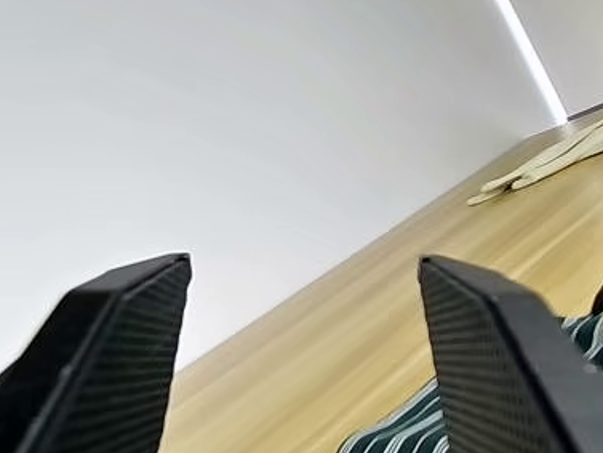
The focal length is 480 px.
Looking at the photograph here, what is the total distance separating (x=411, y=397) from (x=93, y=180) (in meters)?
0.495

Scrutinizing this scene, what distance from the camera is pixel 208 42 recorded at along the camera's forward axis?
0.732 meters

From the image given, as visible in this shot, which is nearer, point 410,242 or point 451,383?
point 451,383

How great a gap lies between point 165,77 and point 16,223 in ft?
0.927

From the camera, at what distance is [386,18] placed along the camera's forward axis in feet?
2.882

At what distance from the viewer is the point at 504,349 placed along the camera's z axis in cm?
6.5

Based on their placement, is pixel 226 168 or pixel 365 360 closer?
pixel 365 360

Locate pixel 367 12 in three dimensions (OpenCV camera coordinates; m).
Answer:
(0.118, -0.387, 0.863)

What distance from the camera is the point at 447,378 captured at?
0.089 metres

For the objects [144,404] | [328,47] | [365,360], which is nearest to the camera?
[144,404]

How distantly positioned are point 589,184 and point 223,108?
1.681ft

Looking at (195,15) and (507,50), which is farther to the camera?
(507,50)

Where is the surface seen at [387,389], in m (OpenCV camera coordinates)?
(0.069, 0.131, 0.395)

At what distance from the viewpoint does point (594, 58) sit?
36.61 inches

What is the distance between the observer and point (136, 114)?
26.66 inches

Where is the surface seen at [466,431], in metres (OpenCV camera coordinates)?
(0.027, 0.033, 0.080)

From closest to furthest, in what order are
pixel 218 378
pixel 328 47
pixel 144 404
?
pixel 144 404, pixel 218 378, pixel 328 47

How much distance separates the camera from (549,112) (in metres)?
1.007

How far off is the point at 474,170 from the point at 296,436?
690mm

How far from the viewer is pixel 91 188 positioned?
2.112ft

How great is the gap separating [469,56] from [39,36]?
0.751 meters

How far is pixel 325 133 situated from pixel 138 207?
332 mm

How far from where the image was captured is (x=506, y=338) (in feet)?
0.216
